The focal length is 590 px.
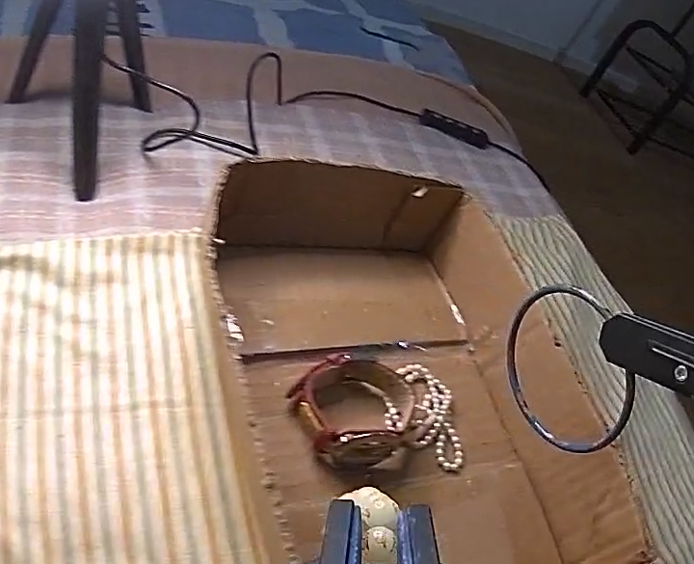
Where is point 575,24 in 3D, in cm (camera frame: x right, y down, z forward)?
(82.3, -98.3, 195.2)

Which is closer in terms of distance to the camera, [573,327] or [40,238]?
[40,238]

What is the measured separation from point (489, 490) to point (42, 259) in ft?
0.894

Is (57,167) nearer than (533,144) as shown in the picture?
Yes

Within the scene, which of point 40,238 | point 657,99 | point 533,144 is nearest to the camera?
point 40,238

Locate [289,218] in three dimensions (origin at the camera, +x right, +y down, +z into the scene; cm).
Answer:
(-3.4, -3.8, 35.1)

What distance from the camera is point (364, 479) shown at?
27.9 centimetres

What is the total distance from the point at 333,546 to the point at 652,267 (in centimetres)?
140.6

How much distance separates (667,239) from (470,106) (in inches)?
42.02

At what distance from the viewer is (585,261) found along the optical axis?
48.2 cm

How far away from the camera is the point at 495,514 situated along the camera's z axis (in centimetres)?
28.7

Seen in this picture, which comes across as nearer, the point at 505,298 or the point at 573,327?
the point at 505,298

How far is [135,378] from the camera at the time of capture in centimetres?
27.6

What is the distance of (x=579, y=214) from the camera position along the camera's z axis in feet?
4.318

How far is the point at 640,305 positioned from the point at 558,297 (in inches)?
34.06

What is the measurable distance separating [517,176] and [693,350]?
40.3 cm

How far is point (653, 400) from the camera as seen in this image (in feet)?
1.327

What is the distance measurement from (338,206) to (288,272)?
0.165 ft

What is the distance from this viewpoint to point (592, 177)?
1483 millimetres

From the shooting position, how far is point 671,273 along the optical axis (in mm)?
1317

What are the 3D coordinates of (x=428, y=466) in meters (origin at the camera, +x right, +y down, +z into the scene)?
(0.042, 0.095, 0.298)

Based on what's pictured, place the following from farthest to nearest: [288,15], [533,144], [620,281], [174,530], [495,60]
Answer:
[495,60] > [533,144] > [620,281] > [288,15] > [174,530]

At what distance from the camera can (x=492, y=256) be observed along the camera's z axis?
357 millimetres
